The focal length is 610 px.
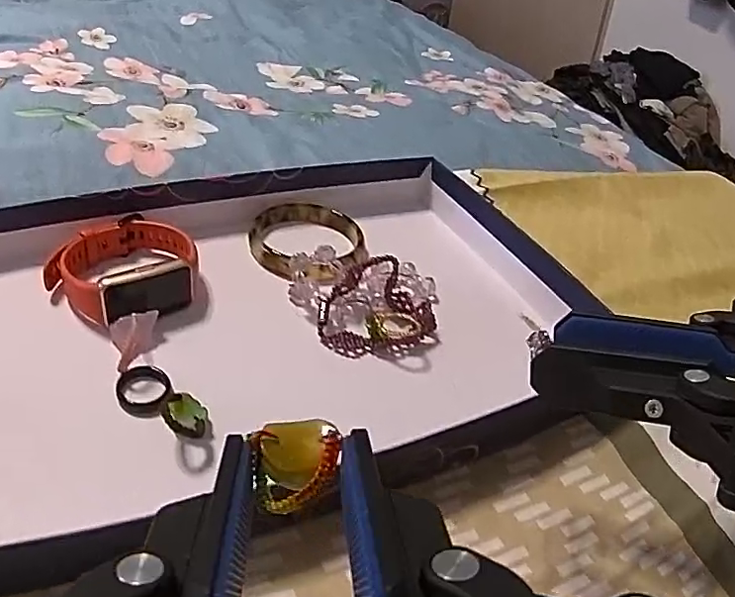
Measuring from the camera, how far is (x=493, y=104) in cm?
86.5

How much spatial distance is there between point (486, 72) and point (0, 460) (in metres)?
0.998

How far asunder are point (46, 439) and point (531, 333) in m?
0.230

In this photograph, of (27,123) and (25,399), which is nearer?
(25,399)

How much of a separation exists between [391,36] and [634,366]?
1085 mm

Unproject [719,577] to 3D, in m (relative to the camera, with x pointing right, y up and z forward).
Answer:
(0.149, -0.113, 0.201)

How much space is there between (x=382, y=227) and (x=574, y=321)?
0.621 feet

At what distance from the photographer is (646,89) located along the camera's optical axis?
61.47 inches

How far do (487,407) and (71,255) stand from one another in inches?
7.98

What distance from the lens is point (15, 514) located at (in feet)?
0.566

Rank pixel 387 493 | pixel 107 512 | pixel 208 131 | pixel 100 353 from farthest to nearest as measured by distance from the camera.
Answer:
pixel 208 131
pixel 100 353
pixel 107 512
pixel 387 493

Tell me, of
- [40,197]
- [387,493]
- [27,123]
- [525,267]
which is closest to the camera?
[387,493]

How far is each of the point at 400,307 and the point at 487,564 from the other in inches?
8.35

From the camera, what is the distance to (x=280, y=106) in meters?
0.720

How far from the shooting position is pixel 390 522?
93mm

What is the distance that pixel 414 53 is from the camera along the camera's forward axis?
105.0cm

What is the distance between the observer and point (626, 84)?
5.181ft

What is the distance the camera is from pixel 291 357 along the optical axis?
0.261m

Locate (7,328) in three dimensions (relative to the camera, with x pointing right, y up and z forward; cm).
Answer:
(-15.9, -1.4, 23.7)

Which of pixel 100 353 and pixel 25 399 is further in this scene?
pixel 100 353

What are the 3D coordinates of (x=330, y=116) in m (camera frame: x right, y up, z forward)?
(-0.041, 0.217, 0.706)

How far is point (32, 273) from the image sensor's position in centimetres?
26.9

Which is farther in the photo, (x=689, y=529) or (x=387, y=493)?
(x=689, y=529)
